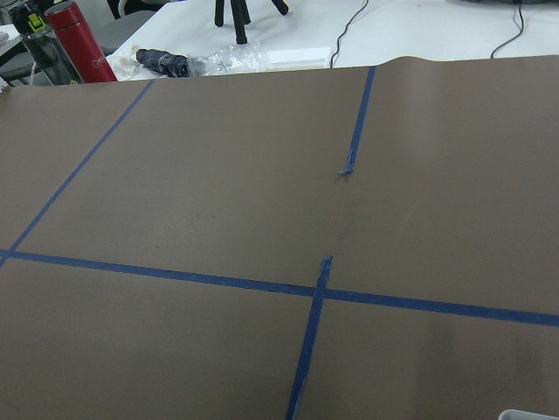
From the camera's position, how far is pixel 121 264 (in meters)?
0.455

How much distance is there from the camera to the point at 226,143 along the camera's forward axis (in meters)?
0.570

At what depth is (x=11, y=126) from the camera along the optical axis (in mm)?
756

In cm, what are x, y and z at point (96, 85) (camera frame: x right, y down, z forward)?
(-35.9, -24.9, 79.5)

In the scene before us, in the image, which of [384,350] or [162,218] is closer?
[384,350]

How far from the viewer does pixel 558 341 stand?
0.993ft

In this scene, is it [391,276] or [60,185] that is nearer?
[391,276]

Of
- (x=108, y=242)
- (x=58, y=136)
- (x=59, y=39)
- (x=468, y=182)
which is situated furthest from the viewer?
(x=59, y=39)

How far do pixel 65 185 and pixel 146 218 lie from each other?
17.5 centimetres

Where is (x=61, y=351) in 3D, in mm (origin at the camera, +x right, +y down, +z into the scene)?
(-213, 135, 396)

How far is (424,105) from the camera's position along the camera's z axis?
52.9 centimetres

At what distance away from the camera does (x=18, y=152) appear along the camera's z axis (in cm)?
68.1

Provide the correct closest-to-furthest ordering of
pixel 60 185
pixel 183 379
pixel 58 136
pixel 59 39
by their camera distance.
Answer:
pixel 183 379, pixel 60 185, pixel 58 136, pixel 59 39

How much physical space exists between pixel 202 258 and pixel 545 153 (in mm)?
381

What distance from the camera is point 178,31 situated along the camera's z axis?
115.5cm

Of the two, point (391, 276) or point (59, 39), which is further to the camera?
point (59, 39)

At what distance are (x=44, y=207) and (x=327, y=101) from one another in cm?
42.1

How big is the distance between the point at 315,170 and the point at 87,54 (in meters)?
0.612

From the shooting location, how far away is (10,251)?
0.513 meters

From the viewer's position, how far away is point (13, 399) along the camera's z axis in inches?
14.64

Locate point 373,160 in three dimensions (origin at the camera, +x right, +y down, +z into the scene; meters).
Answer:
(0.110, -0.061, 0.480)

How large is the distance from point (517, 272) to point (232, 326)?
0.831 feet

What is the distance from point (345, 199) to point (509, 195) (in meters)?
0.162
